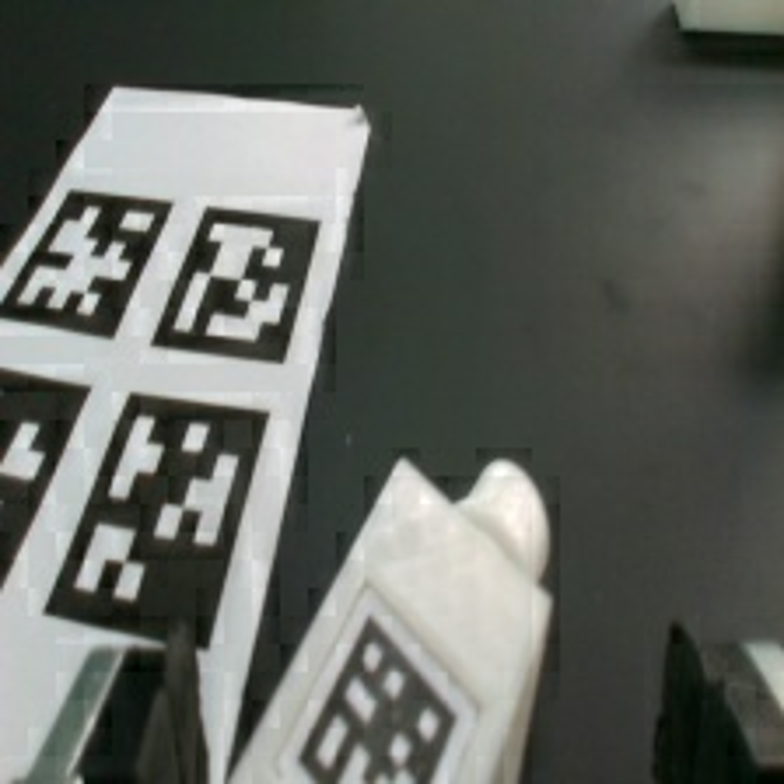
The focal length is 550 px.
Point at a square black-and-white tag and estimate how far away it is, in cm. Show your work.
Location: (152, 544)
Opposite edges: (91, 496), (237, 535)
Span in the image = √((237 - 91)² + (535 - 496)²) = 151 px
True span ≈ 4.6 cm
Distance = focal length × true span / span in the image = 550 × 4.6 / 151 = 16.8 cm
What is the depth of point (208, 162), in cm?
23.9
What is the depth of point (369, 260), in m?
0.206
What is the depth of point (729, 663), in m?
0.073
